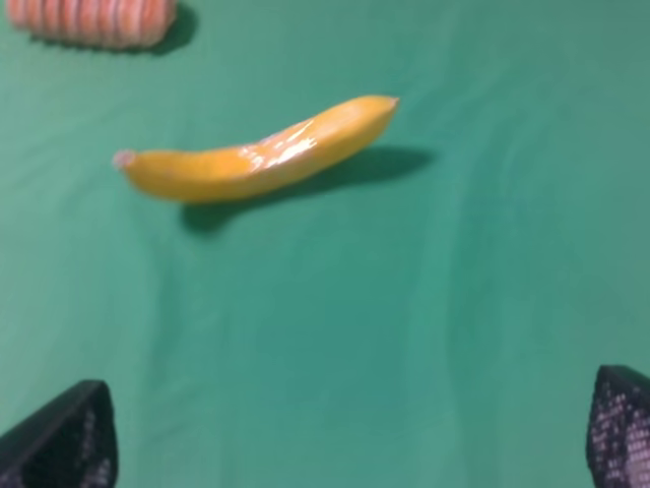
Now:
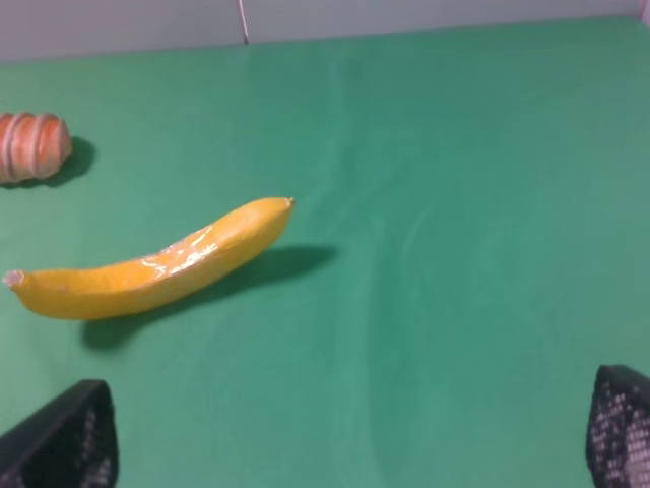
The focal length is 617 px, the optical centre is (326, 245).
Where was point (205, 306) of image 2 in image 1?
[299, 200]
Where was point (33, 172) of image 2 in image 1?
[138, 39]
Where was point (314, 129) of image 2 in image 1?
[427, 12]
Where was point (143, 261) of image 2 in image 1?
[243, 149]
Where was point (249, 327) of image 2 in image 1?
[340, 227]
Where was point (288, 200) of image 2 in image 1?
[393, 100]
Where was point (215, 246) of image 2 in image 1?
[314, 142]
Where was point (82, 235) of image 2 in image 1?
[184, 111]
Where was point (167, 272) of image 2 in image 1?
[265, 164]
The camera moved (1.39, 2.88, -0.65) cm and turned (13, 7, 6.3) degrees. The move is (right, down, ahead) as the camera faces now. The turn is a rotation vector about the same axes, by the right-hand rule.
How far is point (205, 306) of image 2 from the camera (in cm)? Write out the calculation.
In image 1: (299, 200)
Lens distortion: small
With the camera's turn undone = (299, 200) rotated by (-13, -7, -6.3) degrees = (225, 349)
Shift in y = 349 - 306 = 43 px
Pixels from centre = 349 - 245 = 104 px
Depth = (focal length × move down - pixels from centre × move ahead) / shift = (617 × 2.88 - 104 × (-0.65)) / 43 = (1776.96 - (-67.6)) / 43 = 1844.56 / 43 = 42.9 cm
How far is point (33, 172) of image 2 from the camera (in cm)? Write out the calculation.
In image 1: (138, 39)
Lens distortion: small
With the camera's turn undone = (138, 39) rotated by (-13, -7, -6.3) degrees = (48, 206)
Shift in y = 206 - 172 = 34 px
Pixels from centre = 206 - 245 = -39 px
Depth = (focal length × move down - pixels from centre × move ahead) / shift = (617 × 2.88 - (-39) × (-0.65)) / 34 = (1776.96 - 25.35) / 34 = 1751.61 / 34 = 51.5 cm
